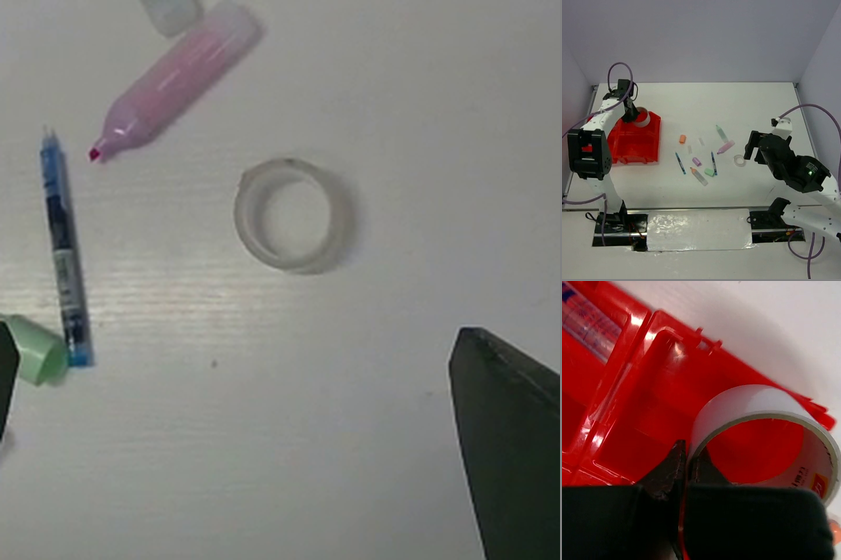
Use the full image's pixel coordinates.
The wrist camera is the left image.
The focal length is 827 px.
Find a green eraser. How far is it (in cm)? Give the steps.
Location: (36, 349)
Edge pixels: (15, 314), (56, 383)
Size in the image = sqrt((56 - 15)**2 + (383 - 314)**2) = 80 px
True size ~ 3.9 cm
Distance = focal length * true size / size in the image = 827 * 3.9 / 80 = 40.3 cm
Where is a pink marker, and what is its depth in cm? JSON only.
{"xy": [179, 80], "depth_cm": 39.9}
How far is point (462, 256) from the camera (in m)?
0.38
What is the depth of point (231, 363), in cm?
38.9
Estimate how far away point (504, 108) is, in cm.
37.9
